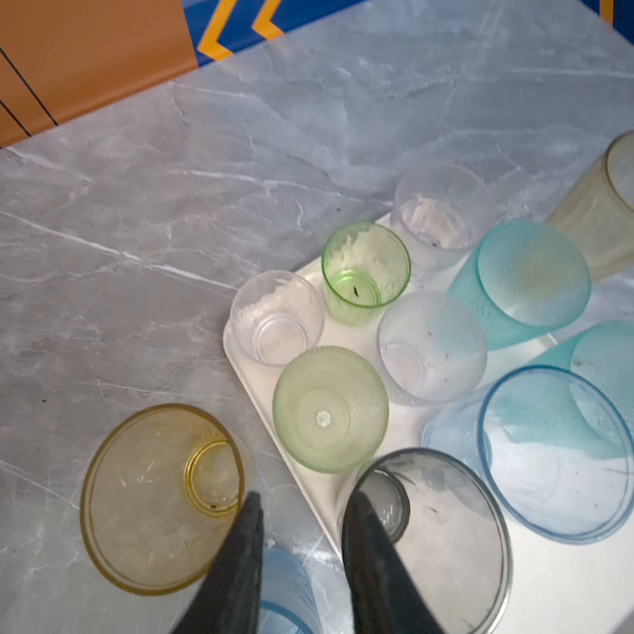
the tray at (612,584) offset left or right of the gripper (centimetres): right 24.9
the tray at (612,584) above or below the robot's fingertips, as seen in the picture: below
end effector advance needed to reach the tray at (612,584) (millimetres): 99
